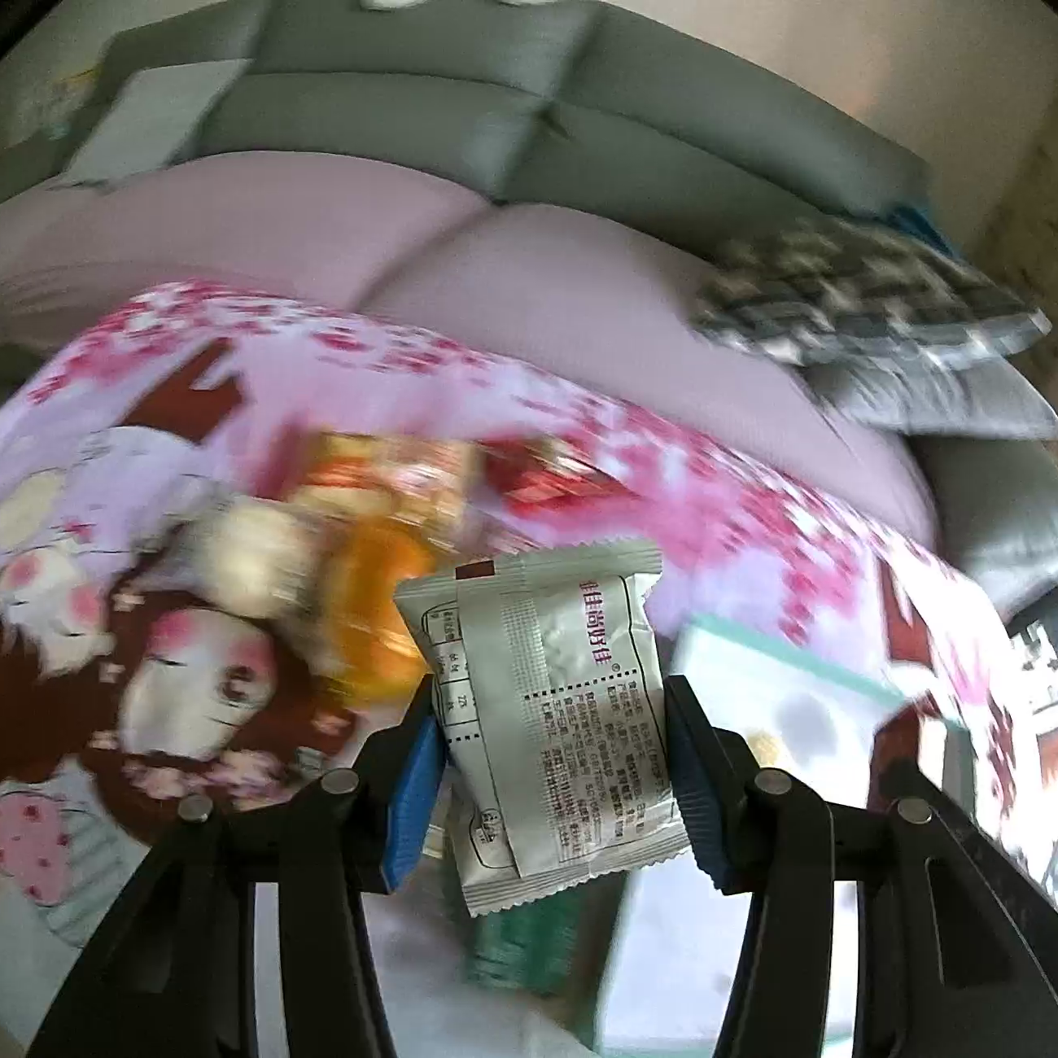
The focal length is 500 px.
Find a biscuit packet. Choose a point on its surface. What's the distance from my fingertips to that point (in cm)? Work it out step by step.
Where the fingertips would meet: at (549, 690), depth ≈ 13.1 cm
Biscuit packet: at (553, 717), depth ≈ 10.1 cm
Ahead = object depth - fingertip depth = 10.1 - 13.1 = -3.0 cm
Right of the fingertips ≈ 0.1 cm
Down from the fingertips ≈ -0.2 cm
Total distance = sqrt(ahead^2 + right^2 + down^2) = sqrt((-3.0)^2 + 0.1^2 + (-0.2)^2) = 3.0 cm
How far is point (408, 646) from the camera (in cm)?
19.8
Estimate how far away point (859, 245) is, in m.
0.43
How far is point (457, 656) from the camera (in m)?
0.10
